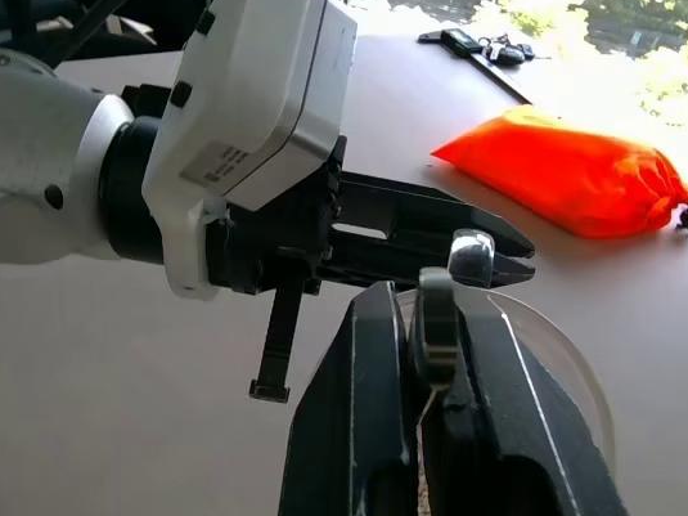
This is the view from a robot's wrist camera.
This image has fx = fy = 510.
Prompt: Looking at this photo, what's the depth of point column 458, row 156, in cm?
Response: 44 centimeters

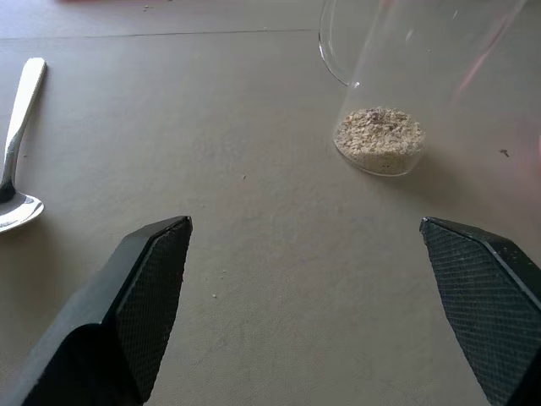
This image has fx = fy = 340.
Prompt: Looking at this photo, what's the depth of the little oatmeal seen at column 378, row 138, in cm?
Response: 23 centimeters

